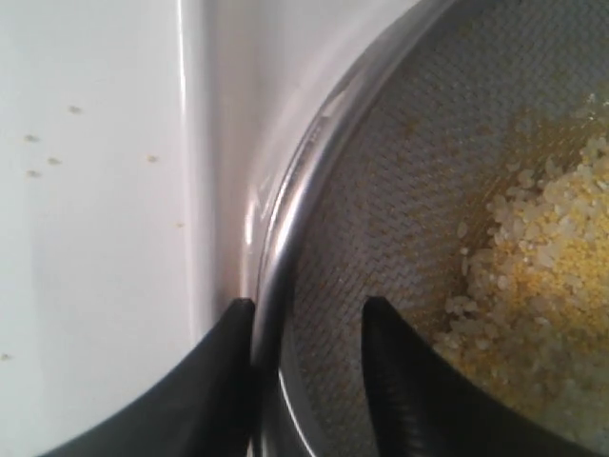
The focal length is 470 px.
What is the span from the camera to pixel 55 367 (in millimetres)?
131

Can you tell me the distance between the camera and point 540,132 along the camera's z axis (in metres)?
0.137

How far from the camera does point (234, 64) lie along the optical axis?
4.81 inches

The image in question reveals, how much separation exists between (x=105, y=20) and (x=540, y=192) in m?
0.128

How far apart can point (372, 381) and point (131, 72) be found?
9.5cm

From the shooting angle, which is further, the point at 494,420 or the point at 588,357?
the point at 588,357

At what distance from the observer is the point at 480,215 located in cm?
13.8

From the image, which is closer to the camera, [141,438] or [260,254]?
[141,438]

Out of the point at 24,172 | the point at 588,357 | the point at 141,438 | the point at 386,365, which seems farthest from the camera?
the point at 588,357

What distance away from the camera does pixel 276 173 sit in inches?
5.11

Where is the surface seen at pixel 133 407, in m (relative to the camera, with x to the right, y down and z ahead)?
(-0.026, 0.030, 0.072)

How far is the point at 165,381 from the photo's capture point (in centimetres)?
8.0

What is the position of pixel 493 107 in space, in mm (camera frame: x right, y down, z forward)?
(54, -28, 134)

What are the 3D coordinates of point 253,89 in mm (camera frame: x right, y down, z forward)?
(-13, -32, 125)

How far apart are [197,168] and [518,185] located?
9.2 cm

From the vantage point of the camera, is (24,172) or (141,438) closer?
(141,438)

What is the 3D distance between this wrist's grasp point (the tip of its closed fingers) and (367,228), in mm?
33

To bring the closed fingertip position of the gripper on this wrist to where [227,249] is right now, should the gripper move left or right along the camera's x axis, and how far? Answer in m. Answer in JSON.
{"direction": "left", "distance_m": 0.023}

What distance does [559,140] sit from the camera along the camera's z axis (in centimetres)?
13.8

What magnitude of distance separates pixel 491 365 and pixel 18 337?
133 mm

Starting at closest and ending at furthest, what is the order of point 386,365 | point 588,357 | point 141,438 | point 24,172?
point 141,438
point 386,365
point 24,172
point 588,357

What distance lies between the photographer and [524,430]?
0.211 ft

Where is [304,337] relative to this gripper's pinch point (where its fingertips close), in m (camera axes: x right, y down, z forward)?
(-0.001, 0.005, 0.013)

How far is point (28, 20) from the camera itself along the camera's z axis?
0.373 ft

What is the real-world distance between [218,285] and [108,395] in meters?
0.046

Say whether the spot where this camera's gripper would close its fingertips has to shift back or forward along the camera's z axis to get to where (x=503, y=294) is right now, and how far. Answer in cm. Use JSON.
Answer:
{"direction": "forward", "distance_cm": 1.9}
